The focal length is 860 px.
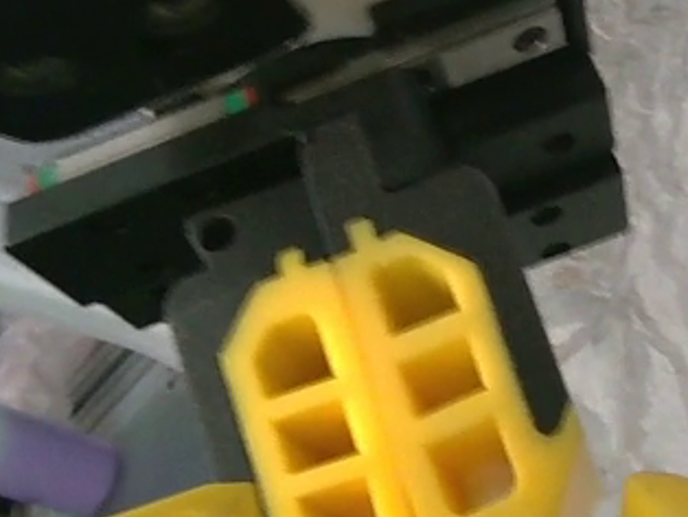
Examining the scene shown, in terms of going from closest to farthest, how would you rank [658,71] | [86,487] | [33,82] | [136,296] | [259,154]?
[33,82] < [259,154] < [136,296] < [658,71] < [86,487]

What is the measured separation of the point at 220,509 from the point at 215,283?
5.6cm

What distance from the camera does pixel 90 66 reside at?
9.7cm

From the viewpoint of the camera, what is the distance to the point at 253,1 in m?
0.098

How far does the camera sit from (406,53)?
148 mm

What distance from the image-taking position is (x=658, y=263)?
1.530ft

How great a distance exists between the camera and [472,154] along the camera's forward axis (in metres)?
0.160

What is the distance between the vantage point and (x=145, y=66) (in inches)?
3.99

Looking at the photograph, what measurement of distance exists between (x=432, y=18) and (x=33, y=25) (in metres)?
0.079

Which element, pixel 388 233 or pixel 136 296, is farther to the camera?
pixel 136 296

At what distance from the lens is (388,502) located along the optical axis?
117mm

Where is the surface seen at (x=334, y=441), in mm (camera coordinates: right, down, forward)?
(-1, 26, 126)

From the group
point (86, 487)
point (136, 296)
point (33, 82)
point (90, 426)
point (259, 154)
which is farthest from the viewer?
point (90, 426)

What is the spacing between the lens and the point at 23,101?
98 mm

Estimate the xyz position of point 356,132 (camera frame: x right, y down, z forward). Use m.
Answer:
(0.002, -0.021, 0.140)

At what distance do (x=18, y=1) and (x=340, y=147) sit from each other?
2.54 inches

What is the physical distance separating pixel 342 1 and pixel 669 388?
34.7 cm

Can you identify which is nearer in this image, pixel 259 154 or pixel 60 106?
pixel 60 106

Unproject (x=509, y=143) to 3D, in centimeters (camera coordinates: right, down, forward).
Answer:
(3.2, -2.2, 16.1)

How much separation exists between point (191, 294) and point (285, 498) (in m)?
0.036

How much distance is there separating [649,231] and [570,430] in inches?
15.40

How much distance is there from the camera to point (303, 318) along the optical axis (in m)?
0.127

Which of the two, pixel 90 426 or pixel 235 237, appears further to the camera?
pixel 90 426
